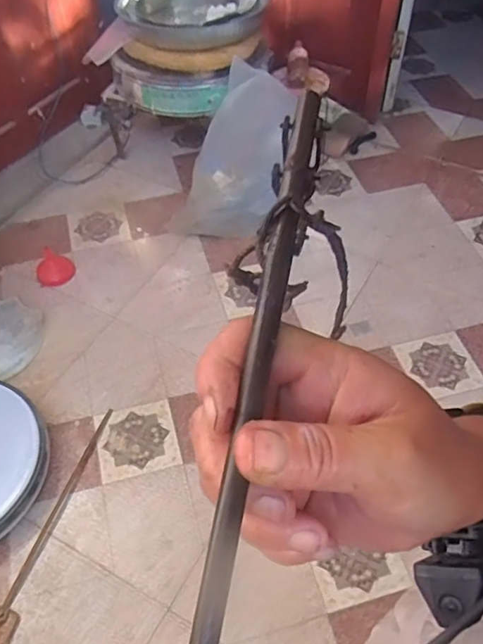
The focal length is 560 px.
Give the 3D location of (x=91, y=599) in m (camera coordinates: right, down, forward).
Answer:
(-0.331, 0.611, 1.200)

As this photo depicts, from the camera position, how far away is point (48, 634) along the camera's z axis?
1.153 meters

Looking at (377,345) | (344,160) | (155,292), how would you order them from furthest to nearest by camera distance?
(344,160), (155,292), (377,345)

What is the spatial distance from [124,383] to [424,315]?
922 mm

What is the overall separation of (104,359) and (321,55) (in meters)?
1.655

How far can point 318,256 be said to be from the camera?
6.222 ft

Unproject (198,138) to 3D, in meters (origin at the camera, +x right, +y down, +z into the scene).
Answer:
(-0.179, -0.754, 2.379)

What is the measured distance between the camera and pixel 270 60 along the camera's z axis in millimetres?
2099

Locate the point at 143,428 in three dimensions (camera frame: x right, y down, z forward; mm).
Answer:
(-260, 285, 1473)

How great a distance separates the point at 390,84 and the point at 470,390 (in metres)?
1.469

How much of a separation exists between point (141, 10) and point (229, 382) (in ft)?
7.127

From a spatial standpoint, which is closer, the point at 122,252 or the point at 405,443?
the point at 405,443

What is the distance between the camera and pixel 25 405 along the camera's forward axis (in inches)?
57.45

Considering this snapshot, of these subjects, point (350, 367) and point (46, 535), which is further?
point (46, 535)

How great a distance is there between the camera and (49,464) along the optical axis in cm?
138.8

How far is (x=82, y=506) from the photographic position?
1342mm

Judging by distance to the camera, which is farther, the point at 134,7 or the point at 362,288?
the point at 134,7

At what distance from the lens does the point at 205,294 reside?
5.998 feet

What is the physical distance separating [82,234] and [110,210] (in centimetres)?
18.6

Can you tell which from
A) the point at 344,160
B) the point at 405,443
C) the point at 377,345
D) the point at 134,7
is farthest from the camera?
the point at 344,160

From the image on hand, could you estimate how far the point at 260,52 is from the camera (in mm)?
1996

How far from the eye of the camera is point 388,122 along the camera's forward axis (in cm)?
241.4

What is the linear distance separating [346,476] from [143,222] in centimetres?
194.2
